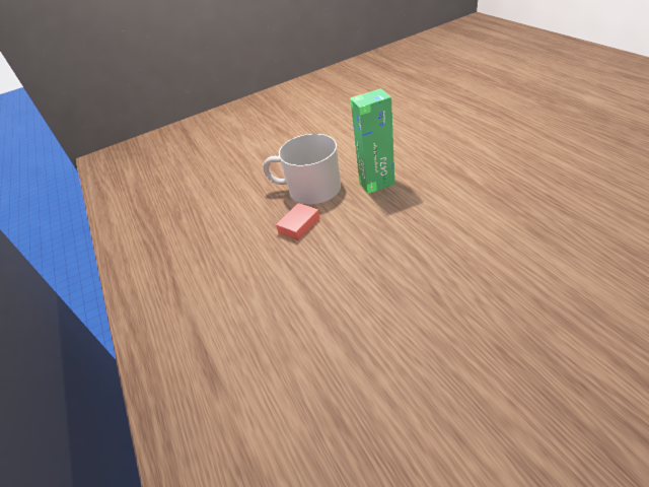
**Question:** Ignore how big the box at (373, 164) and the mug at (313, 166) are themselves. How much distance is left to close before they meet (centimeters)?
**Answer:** 2.9

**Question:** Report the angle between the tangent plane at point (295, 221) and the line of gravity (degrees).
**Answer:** 90

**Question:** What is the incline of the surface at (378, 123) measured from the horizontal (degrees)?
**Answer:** 90

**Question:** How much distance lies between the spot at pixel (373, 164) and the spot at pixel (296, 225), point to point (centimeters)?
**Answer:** 15.3

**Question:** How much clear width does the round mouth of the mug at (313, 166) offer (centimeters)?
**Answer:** 9.0

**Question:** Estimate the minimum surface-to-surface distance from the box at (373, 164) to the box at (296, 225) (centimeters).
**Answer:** 9.1

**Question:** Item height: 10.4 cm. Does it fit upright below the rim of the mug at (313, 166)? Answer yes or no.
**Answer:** no

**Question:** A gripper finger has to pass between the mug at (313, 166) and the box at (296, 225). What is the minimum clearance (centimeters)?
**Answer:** 1.9

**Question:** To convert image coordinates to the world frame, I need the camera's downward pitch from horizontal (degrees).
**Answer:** 43

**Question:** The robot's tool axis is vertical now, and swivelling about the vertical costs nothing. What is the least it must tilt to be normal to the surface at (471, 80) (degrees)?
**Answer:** 0

